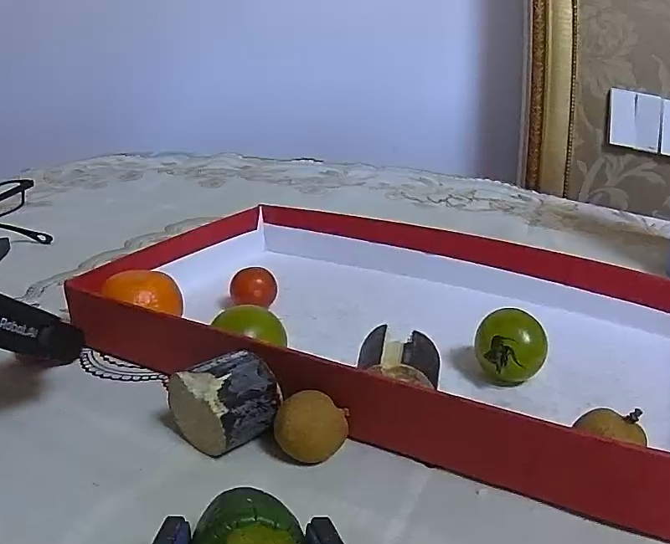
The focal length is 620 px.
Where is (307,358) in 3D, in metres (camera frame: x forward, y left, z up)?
(0.234, 0.010, -0.032)

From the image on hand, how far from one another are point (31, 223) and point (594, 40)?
2.771 ft

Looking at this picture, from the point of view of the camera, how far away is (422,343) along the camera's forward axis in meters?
0.254

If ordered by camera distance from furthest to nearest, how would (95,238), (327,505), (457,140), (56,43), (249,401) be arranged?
(56,43) → (457,140) → (95,238) → (249,401) → (327,505)

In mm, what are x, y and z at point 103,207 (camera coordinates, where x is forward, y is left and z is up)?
(611, 233, 71)

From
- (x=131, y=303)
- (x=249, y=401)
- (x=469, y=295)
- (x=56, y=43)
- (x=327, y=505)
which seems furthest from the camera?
(x=56, y=43)

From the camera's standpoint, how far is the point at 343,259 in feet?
1.435

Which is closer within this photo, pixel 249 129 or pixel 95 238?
pixel 95 238

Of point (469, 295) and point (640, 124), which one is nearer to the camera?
point (469, 295)

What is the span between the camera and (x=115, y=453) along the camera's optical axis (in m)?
0.227

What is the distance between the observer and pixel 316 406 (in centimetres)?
22.4

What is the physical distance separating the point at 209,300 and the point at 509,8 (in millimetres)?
870

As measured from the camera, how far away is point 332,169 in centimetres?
80.7

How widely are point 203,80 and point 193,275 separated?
84.2 cm

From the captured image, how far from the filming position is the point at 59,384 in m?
0.275

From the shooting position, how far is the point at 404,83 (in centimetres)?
107.3

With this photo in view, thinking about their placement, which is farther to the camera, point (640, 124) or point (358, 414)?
point (640, 124)

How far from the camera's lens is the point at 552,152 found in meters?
0.948

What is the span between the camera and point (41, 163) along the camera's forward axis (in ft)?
4.144

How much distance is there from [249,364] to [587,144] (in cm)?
87.0

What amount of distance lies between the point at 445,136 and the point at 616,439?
95.3cm

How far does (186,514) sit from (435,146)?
0.979m

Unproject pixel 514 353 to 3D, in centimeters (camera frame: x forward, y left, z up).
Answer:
(27.5, -8.2, -3.4)
